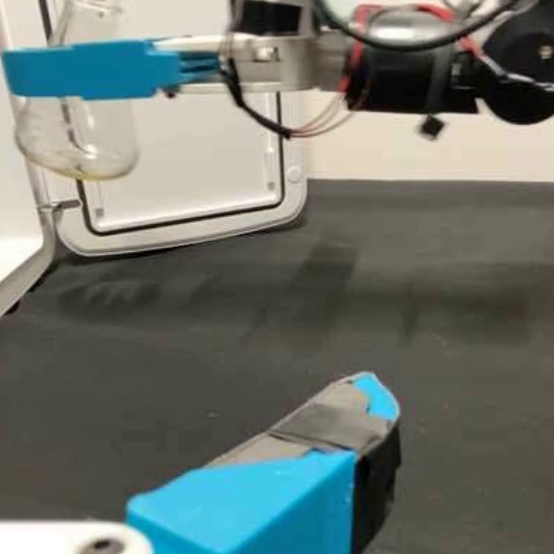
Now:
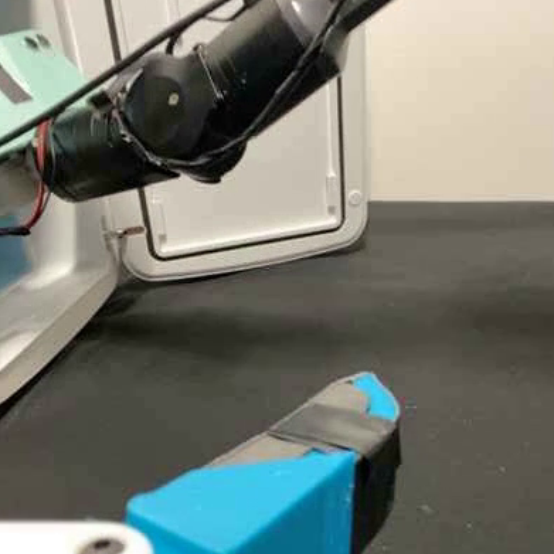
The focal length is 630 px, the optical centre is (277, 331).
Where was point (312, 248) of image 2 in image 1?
[253, 224]
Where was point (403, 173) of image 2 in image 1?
[343, 152]
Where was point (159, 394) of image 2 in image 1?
[95, 367]
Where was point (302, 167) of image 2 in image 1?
[241, 142]
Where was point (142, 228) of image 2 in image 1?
[78, 202]
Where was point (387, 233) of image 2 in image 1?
[327, 209]
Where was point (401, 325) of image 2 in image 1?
[338, 298]
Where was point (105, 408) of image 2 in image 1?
[39, 382]
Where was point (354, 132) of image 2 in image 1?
[293, 108]
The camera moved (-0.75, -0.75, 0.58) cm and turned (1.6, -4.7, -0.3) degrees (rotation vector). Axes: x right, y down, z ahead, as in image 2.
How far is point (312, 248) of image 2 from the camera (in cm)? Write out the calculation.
Same point in image 1: (253, 224)
Lens distortion: small
Without the rotation = (253, 224) rotated by (-1.6, 4.7, 0.3) degrees = (305, 242)
Shift in x = 305 - 312 = -7 px, too small to triangulate
Depth ≈ 68.6 cm
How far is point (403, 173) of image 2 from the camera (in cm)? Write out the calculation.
Same point in image 1: (343, 152)
Lens distortion: small
Without the rotation = (343, 152) rotated by (-1.6, 4.7, 0.3) degrees = (396, 169)
Shift in x = 396 - 403 = -7 px, too small to triangulate
Depth ≈ 86.1 cm
